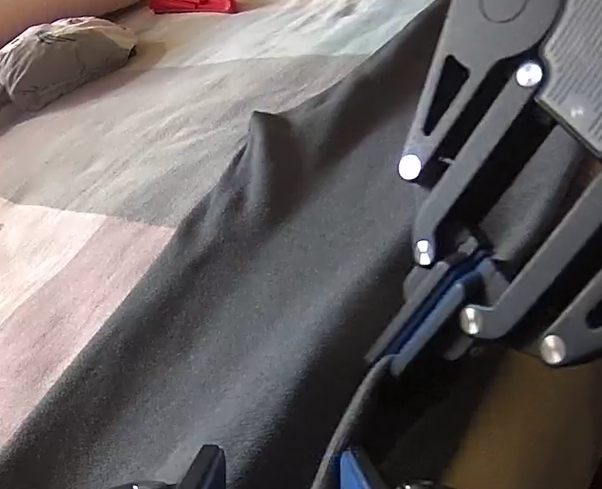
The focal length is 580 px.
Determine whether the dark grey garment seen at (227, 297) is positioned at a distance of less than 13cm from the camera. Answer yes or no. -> No.
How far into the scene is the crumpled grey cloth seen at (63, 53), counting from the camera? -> The crumpled grey cloth seen at (63, 53) sits 64.7cm from the camera.
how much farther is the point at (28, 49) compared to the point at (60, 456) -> The camera's distance to the point at (28, 49) is greater than its distance to the point at (60, 456) by 44.8cm.
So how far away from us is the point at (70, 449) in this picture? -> The photo places the point at (70, 449) at a depth of 19.7cm.
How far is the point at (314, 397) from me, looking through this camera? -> From where the picture was taken, the point at (314, 397) is about 18.3cm away.
